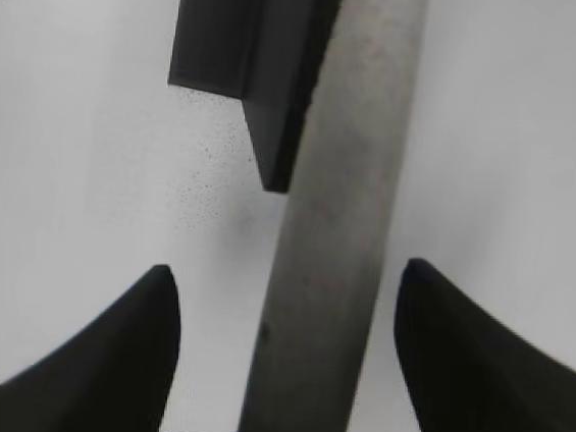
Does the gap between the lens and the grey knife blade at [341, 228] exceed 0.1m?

No

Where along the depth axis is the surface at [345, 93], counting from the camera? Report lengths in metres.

Depth: 0.075m.

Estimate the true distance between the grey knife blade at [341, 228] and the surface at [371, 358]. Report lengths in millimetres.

The distance is about 212mm.

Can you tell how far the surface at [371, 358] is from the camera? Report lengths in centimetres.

I'd say 27.2cm.

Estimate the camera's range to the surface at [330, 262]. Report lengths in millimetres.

About 78mm from the camera.

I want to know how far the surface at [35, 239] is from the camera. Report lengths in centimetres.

The depth is 21.8cm.

